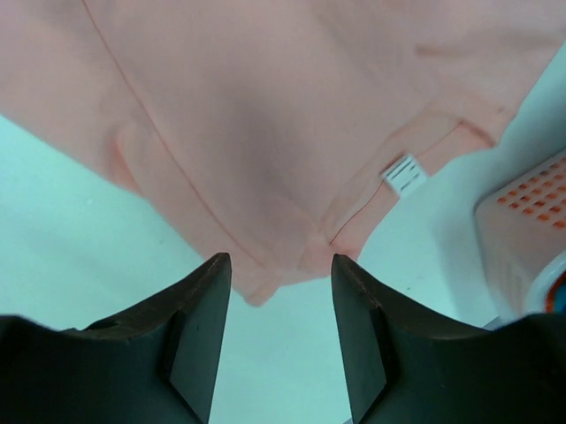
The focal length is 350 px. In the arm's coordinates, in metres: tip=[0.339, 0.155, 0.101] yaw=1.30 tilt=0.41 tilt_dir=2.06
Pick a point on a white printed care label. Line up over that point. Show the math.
White printed care label: at (405, 176)
Spot straight below the gripper: (236, 166)
Gap right in the image: about 0.132 m
Gap up in the image: about -0.030 m
Image right, in the arm's axes = (cos(yaw), sin(yaw)) = (cos(1.30), sin(1.30)) = (0.267, 0.964)
Image up, in the arm's axes = (-sin(yaw), cos(yaw)) = (-0.964, 0.267)
Move = gap right * image right + gap up * image up = 0.132 * (0.267, 0.964) + (-0.030) * (-0.964, 0.267) = (0.064, 0.119) m
Target = tip + move = (0.339, 0.155) + (0.064, 0.119) = (0.403, 0.274) m
Length of the move = sqrt(0.064^2 + 0.119^2) = 0.135 m
Lined up before the move (within 0.02 m)? 0.135 >= 0.02, so no
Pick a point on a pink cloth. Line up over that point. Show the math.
Pink cloth: at (256, 117)
Spot straight below the gripper: (236, 166)
Gap right in the image: about 0.015 m
Gap up in the image: about 0.030 m
Image right, in the arm's axes = (cos(yaw), sin(yaw)) = (cos(1.30), sin(1.30)) = (0.267, 0.964)
Image up, in the arm's axes = (-sin(yaw), cos(yaw)) = (-0.964, 0.267)
Move = gap right * image right + gap up * image up = 0.015 * (0.267, 0.964) + 0.030 * (-0.964, 0.267) = (-0.025, 0.022) m
Target = tip + move = (0.339, 0.155) + (-0.025, 0.022) = (0.314, 0.177) m
Length of the move = sqrt((-0.025)^2 + 0.022^2) = 0.033 m
Lined up before the move (within 0.02 m)? 0.033 >= 0.02, so no
